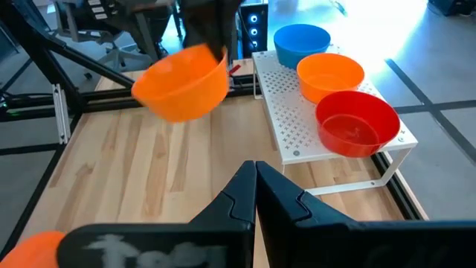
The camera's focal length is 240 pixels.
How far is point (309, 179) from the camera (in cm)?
50.1
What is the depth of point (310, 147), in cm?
38.6
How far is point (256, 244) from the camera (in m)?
0.424
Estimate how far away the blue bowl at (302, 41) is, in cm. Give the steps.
True size ≈ 11.9 cm
Opposite edges: (276, 54), (322, 28)
Size in pixels = √((322 - 276)² + (54 - 28)²) = 53 px
Depth = focal length · true size / size in pixels = 240 · 11.9 / 53 = 53.9 cm
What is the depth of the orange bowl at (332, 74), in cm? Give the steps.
True size ≈ 11.7 cm
Opposite edges: (299, 84), (357, 63)
Size in pixels = √((357 - 299)² + (84 - 63)²) = 62 px
Depth = focal length · true size / size in pixels = 240 · 11.7 / 62 = 45.3 cm
